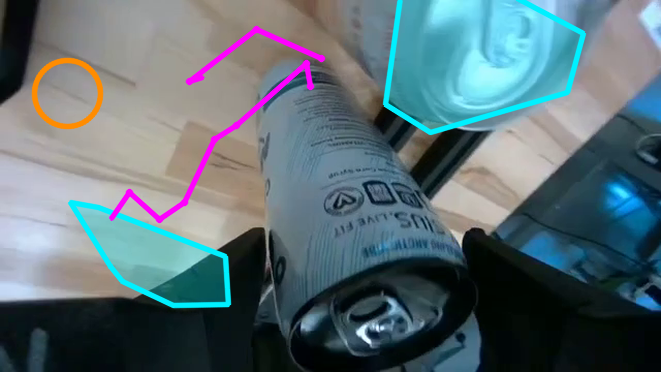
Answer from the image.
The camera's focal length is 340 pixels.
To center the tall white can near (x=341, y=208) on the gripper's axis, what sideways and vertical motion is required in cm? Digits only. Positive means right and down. (-0.9, -1.8)
